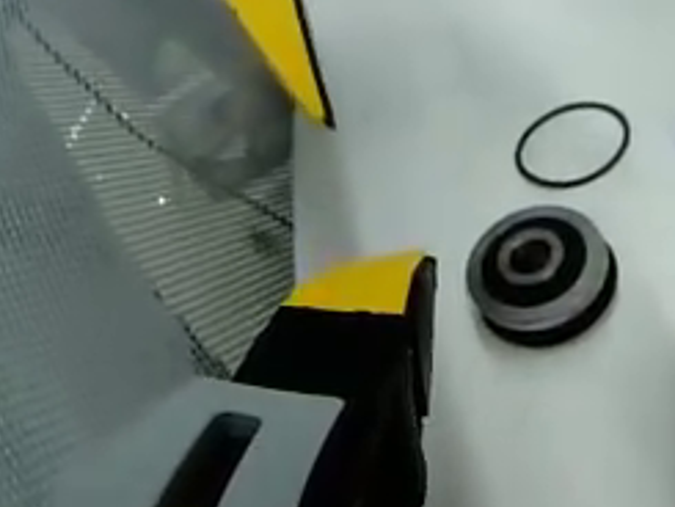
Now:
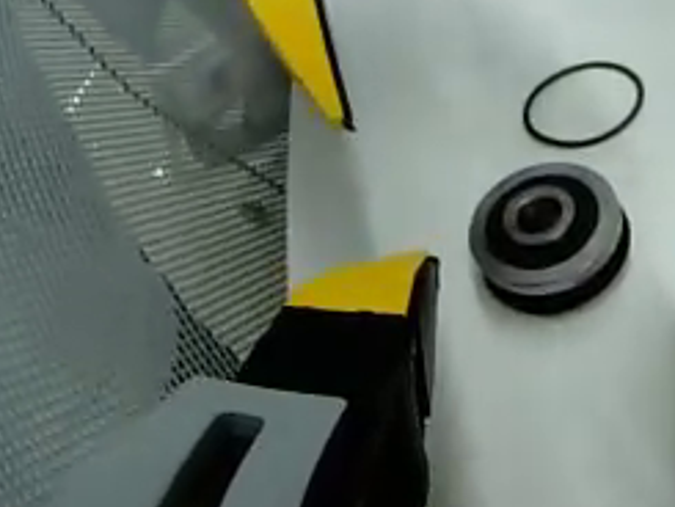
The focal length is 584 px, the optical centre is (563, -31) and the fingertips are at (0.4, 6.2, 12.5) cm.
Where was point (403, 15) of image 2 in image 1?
[393, 40]
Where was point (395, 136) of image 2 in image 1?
[385, 147]
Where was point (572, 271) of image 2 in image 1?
[562, 308]
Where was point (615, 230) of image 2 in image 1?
[602, 268]
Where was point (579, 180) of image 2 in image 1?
[568, 222]
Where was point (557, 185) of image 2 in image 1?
[547, 228]
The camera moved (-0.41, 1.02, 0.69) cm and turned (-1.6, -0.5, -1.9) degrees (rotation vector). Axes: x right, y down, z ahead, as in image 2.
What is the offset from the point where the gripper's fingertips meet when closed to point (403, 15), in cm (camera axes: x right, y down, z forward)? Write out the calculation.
Match in image 1: (393, 40)
Lens distortion: too large to triangulate
Estimated depth ≈ 29.1 cm
Right of the camera ≈ -8.2 cm
Down from the camera ≈ 2.4 cm
Offset = (right, down, depth) − fingertips = (-8.2, 2.4, 29.1) − (0.4, 6.2, 12.5) = (-8.6, -3.8, 16.6) cm
Between the fingers? no
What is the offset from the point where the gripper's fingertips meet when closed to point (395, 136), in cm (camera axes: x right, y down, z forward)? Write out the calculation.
Match in image 1: (385, 147)
Lens distortion: too large to triangulate
Estimated depth ≈ 21.2 cm
Right of the camera ≈ -6.5 cm
Down from the camera ≈ 6.5 cm
Offset = (right, down, depth) − fingertips = (-6.5, 6.5, 21.2) − (0.4, 6.2, 12.5) = (-6.9, 0.3, 8.7) cm
Between the fingers? no
